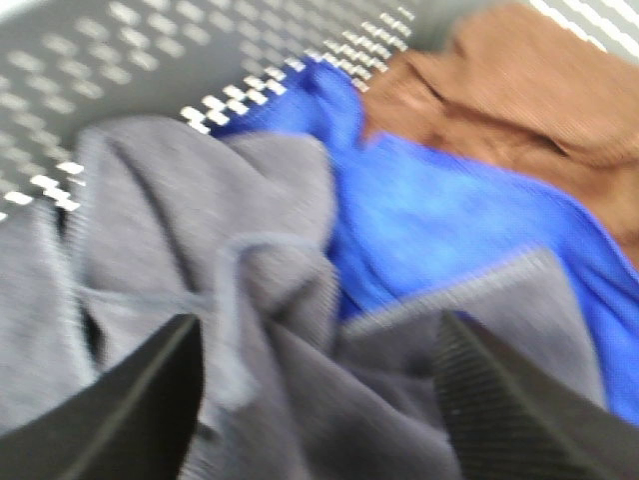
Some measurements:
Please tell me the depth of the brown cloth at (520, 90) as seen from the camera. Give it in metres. 0.216 metres
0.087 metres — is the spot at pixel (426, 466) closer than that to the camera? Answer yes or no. no
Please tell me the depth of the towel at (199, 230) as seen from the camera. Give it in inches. 7.0 inches
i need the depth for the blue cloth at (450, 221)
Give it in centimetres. 21.3 centimetres
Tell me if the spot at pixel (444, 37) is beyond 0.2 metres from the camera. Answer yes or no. yes
